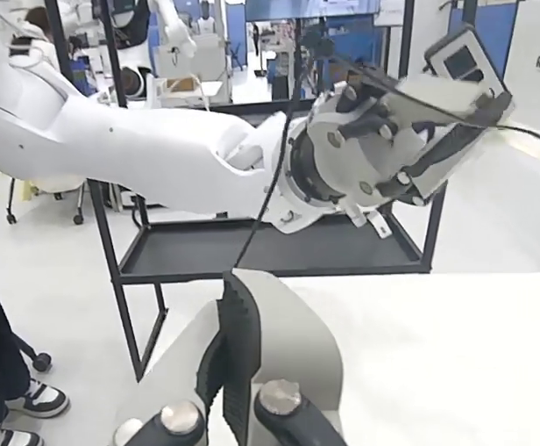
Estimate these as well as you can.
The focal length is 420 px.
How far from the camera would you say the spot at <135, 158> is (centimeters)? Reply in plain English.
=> Looks like 42.0 cm.
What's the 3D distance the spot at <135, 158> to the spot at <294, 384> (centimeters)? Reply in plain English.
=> Roughly 37.7 cm in a straight line.
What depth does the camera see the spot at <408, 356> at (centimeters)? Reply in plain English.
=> Its depth is about 43.3 cm.
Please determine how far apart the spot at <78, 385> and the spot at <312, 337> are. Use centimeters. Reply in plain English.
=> I'd say 113.5 cm.
